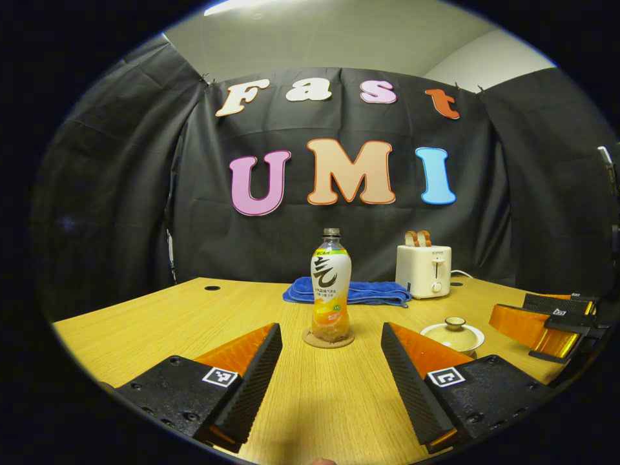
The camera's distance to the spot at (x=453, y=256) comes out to 71.1 centimetres.
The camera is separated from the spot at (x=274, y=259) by 80.2 centimetres.
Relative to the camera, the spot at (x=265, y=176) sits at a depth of 83.3 centimetres.
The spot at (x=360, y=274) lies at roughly 76.6 centimetres from the camera.
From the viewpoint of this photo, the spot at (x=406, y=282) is 54.3 centimetres away.
